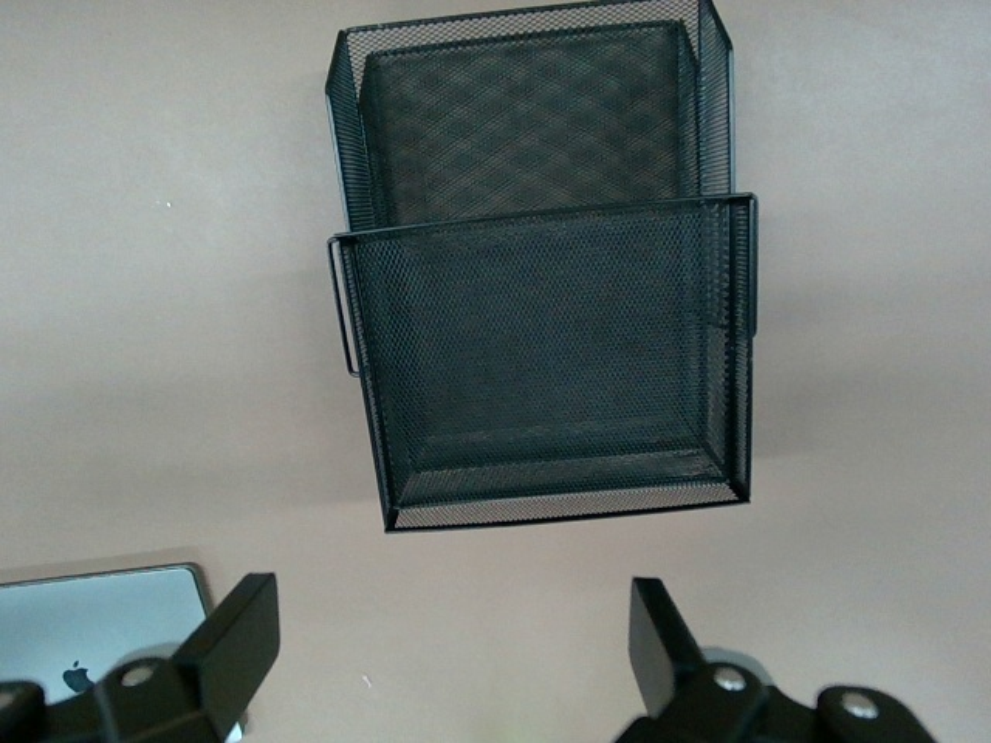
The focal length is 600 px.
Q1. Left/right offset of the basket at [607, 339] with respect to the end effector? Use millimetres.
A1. 108 to the right

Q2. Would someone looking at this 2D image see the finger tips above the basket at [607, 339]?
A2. no

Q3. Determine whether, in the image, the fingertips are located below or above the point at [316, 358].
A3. below

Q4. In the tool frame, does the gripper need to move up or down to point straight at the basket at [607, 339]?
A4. up

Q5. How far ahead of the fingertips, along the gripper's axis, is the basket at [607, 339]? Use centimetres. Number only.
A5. 36.2

